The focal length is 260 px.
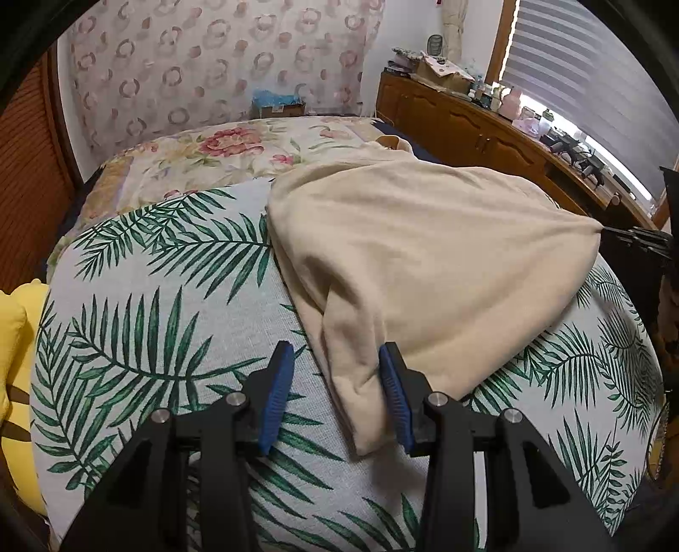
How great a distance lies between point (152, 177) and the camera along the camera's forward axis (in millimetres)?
687

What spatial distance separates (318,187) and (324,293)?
0.082m

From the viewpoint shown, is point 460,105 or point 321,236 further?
point 460,105

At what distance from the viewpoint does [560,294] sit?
132mm

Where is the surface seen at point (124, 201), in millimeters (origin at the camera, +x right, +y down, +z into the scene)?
(-643, -242, 564)

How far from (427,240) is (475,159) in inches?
57.51

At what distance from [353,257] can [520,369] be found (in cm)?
13.2

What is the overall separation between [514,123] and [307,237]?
1.526 meters

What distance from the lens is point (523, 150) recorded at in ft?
3.057

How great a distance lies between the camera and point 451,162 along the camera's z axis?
1.403m

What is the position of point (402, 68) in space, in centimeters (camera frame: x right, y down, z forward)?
(49.2, -162.9, 145.2)

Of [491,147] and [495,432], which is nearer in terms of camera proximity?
[495,432]

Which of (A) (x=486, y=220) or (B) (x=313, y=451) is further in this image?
(A) (x=486, y=220)

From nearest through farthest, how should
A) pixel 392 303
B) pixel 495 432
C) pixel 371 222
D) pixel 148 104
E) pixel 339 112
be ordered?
pixel 495 432, pixel 392 303, pixel 371 222, pixel 148 104, pixel 339 112

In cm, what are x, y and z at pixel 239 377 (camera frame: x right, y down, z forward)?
(-4.8, 4.7, 11.6)

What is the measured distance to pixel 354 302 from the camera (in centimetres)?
12.2

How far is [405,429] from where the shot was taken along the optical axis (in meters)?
0.071

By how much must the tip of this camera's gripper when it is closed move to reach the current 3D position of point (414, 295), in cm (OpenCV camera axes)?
(4.1, -2.8, 0.3)

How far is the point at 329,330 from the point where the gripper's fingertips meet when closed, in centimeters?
1.6

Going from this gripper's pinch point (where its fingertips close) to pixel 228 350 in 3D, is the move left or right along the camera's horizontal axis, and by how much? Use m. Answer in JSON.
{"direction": "left", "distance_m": 0.056}

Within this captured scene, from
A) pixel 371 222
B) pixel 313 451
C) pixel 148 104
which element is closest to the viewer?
pixel 313 451

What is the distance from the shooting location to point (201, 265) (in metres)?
0.155

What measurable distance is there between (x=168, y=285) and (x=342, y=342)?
4.57 inches

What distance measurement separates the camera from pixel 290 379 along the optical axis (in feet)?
0.359

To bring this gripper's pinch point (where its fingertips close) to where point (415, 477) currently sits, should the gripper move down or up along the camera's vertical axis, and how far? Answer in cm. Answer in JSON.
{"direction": "down", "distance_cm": 5.7}

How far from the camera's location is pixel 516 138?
0.939 m

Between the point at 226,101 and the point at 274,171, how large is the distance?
4.143ft
